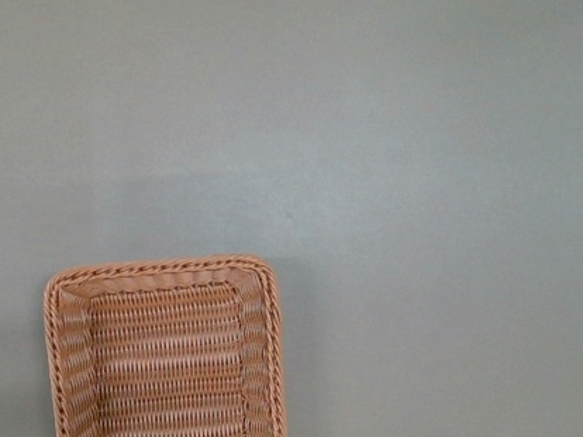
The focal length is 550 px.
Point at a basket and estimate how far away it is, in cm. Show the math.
Pixel: (166, 372)
Endpoints: (56, 425), (283, 407)
Size in the image = sqrt((283 - 56)**2 + (425 - 407)**2) = 228 px
Actual size ~ 24.4 cm
Distance = focal length * actual size / size in the image = 550 * 24.4 / 228 = 58.9 cm
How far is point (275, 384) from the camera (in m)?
0.582
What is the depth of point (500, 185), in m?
0.626
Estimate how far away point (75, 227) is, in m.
0.618
